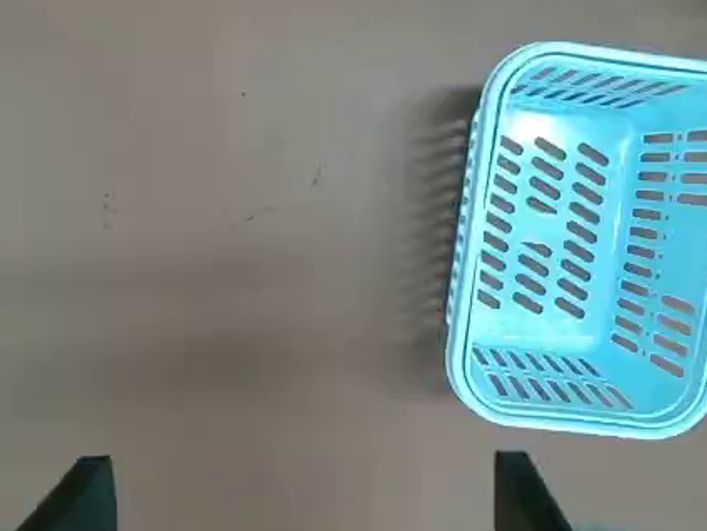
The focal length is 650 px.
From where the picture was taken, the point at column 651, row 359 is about 54.5 cm away.
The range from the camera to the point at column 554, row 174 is 59.5 cm.
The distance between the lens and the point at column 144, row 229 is 59.1 cm.
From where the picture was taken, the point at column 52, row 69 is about 56.8 cm away.
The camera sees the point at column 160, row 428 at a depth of 61.9 cm.
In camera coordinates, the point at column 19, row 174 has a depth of 58.0 cm.
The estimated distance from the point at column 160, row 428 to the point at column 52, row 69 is 34.6 cm.
